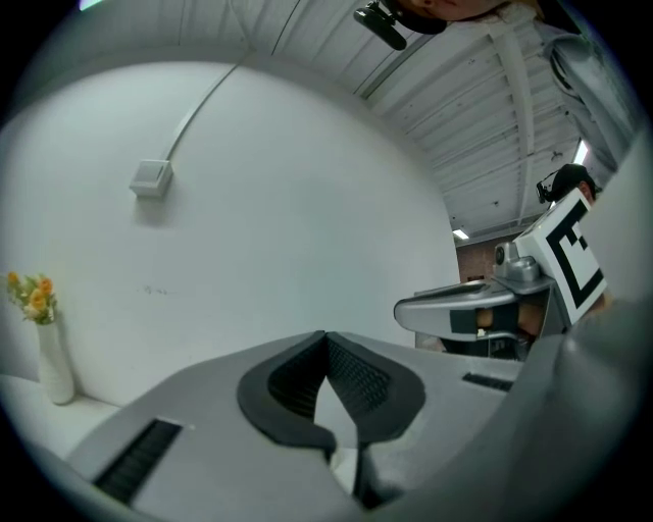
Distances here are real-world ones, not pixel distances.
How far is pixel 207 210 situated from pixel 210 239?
2.99 inches

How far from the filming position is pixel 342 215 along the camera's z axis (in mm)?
531

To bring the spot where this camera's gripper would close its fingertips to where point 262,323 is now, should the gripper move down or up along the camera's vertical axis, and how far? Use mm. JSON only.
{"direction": "down", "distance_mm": 101}

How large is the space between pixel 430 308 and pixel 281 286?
1.108 ft

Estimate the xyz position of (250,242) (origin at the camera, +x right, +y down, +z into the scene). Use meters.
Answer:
(-0.192, -0.044, 0.360)

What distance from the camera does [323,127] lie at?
22.97 inches

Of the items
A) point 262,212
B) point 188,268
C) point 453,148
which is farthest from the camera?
point 453,148

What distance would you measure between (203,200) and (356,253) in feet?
1.592

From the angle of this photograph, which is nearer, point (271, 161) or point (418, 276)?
point (271, 161)

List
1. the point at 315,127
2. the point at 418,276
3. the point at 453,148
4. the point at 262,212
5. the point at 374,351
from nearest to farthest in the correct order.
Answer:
the point at 374,351, the point at 262,212, the point at 315,127, the point at 418,276, the point at 453,148

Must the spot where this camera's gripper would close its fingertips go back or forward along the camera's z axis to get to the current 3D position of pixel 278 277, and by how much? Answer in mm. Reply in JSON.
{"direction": "forward", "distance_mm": 270}

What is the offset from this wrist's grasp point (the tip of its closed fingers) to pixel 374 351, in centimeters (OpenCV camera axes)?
(1.7, -0.6, -3.9)

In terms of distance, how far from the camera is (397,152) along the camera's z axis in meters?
0.966

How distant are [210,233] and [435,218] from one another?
1.410 m

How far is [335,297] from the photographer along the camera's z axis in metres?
0.455

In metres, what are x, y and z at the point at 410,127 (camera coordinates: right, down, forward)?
(0.890, -1.413, 1.227)

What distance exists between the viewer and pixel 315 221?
469 mm

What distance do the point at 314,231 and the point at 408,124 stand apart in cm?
176.5

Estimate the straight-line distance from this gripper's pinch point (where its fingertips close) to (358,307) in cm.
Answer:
41.3

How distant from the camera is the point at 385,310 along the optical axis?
0.567 meters

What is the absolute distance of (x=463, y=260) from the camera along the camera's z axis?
15.275 feet

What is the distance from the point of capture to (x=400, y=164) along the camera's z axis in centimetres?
92.9

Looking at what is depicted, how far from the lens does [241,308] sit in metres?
0.323

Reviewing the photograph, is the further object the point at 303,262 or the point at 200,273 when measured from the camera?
the point at 303,262

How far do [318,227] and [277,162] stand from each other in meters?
0.254

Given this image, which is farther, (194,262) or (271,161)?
(271,161)

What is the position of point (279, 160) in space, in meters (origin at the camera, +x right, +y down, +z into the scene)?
(-0.157, -0.323, 0.439)
